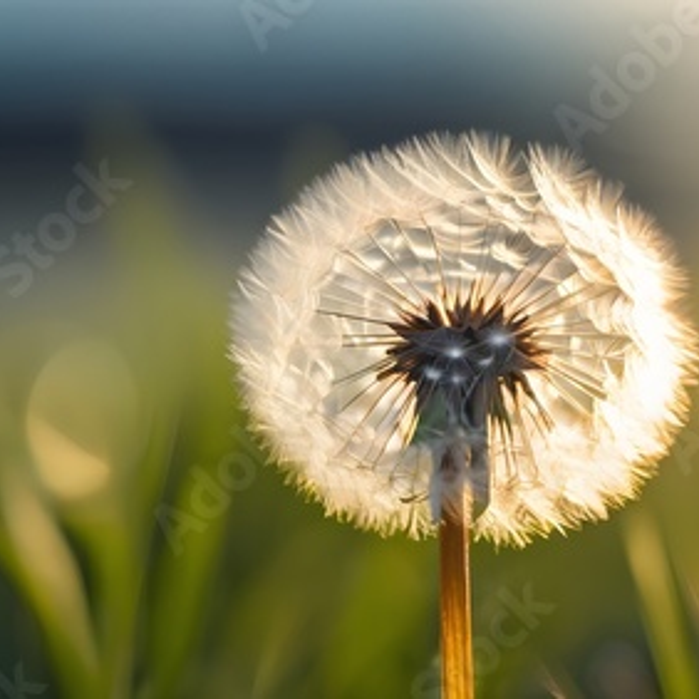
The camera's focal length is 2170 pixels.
1. Please report the distance between the lens and the spot at pixel 199,288. Tell me briefly.
274 millimeters, roughly.
2. In this picture, how far from the camera is the dark center of seed head? Tell me briefly.
Somewhere near 208 millimeters.
3. The spot at pixel 199,288 is how far from the dark center of seed head seen at 464,358? Tell me briefly.
Approximately 72 millimeters.
